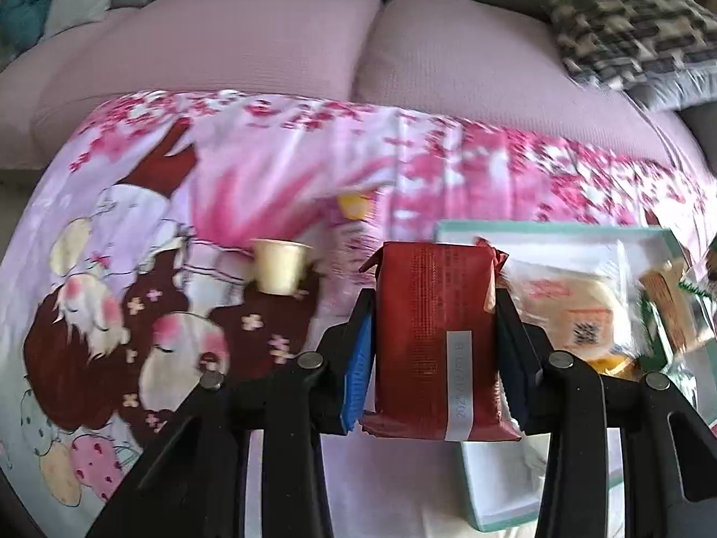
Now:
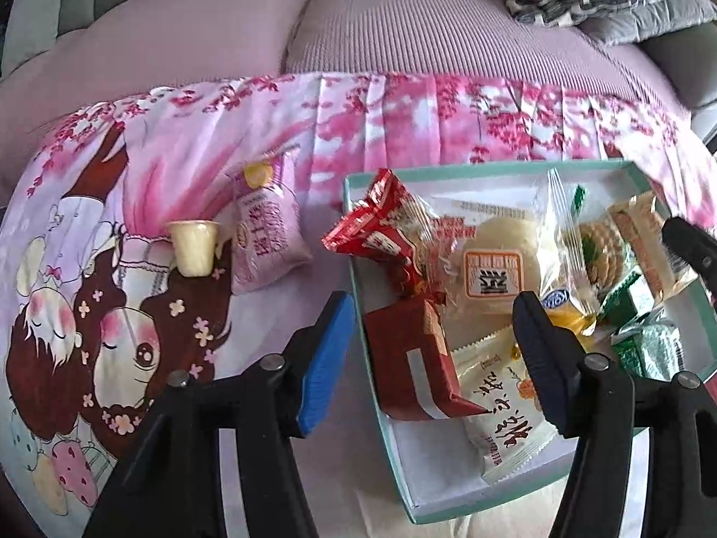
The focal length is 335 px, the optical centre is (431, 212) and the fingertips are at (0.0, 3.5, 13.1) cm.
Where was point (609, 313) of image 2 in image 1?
[640, 360]
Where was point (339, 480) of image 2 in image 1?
[409, 496]
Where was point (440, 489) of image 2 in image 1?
[497, 504]
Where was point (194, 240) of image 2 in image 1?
[282, 260]
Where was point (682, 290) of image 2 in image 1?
[701, 346]
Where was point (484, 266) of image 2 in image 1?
[579, 319]
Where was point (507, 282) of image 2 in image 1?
[598, 334]
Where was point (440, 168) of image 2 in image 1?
[520, 224]
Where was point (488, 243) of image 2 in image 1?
[579, 300]
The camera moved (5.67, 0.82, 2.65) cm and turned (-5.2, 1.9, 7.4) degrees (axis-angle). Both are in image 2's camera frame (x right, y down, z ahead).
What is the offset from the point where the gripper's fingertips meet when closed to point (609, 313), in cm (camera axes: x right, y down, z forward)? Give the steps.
Same point in image 1: (640, 360)
Lens distortion: too large to triangulate
Depth ≈ 21.5 cm
Right of the camera ≈ 13.2 cm
Down from the camera ≈ 7.4 cm
Offset = (right, down, depth) − fingertips = (13.2, 7.4, 21.5) − (0.0, 3.5, 13.1) = (13.2, 3.9, 8.4) cm
Between the fingers? no
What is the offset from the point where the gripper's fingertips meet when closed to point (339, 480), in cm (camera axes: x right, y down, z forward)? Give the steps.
Same point in image 1: (409, 496)
Lens distortion: too large to triangulate
Depth ≈ 14.5 cm
Right of the camera ≈ -5.4 cm
Down from the camera ≈ 15.7 cm
Offset = (right, down, depth) − fingertips = (-5.4, 15.7, 14.5) − (0.0, 3.5, 13.1) = (-5.4, 12.2, 1.4) cm
Between the fingers? no
